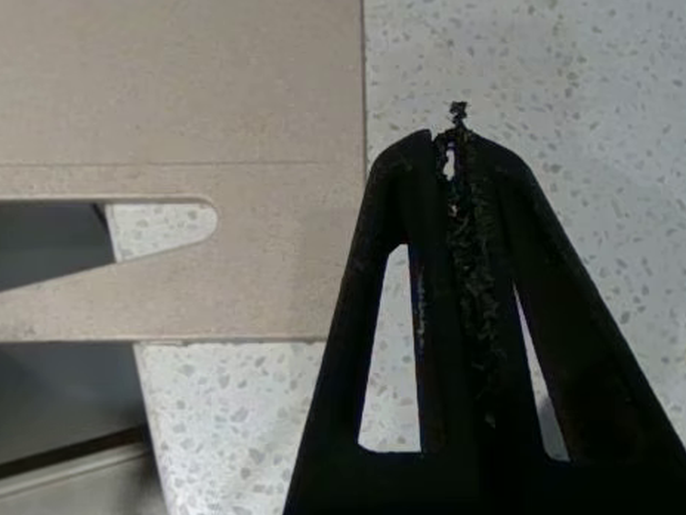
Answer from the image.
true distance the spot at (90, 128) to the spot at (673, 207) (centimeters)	20
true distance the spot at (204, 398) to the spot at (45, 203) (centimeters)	9
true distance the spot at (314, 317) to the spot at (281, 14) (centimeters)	12
